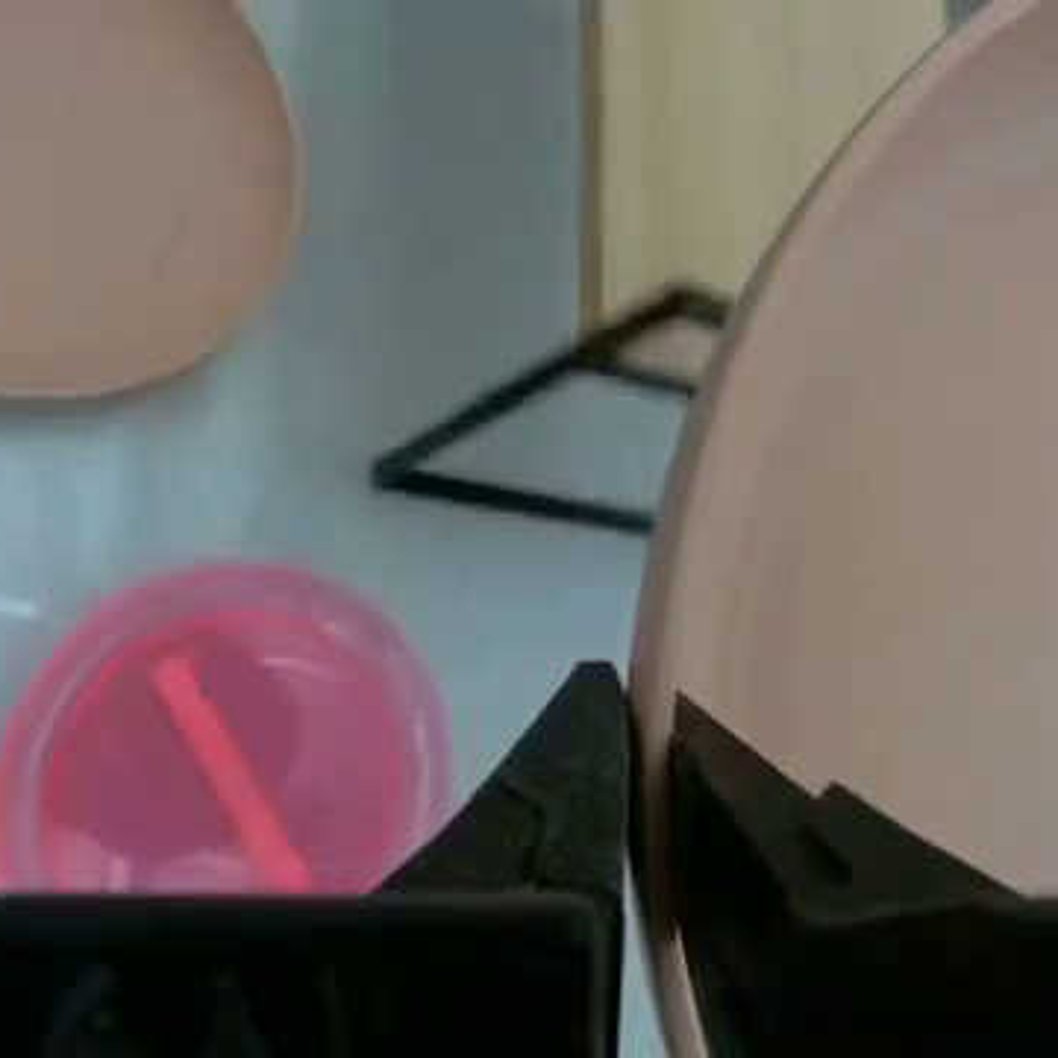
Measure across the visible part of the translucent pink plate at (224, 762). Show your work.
True size ≈ 15.0 cm
Edges: (7, 728), (445, 728)
Size in the image = 445 - 7 = 438 px
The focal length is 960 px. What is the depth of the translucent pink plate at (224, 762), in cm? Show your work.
Depth = focal length × true size / size in the image = 960 × 15.0 / 438 = 32.9 cm
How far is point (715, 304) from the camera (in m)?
0.24
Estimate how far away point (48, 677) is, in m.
0.30
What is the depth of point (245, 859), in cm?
32.1
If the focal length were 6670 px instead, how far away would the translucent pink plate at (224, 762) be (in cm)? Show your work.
Depth = focal length × true size / size in the image = 6670 × 15.0 / 438 = 228.4 cm
